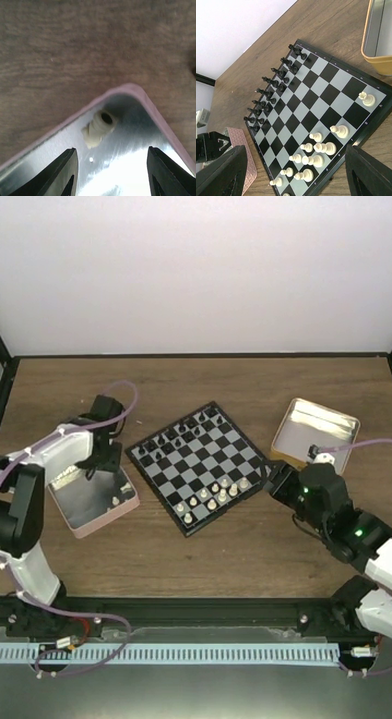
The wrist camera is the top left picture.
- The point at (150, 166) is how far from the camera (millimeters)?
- 75 millimeters.
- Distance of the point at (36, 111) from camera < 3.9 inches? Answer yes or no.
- No.
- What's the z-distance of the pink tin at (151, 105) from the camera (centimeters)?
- 11.9 centimeters.
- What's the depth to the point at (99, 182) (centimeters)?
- 13.6 centimeters.
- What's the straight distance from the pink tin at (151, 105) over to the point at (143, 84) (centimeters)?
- 1.7 centimeters.
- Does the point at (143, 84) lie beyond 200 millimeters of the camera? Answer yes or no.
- No.
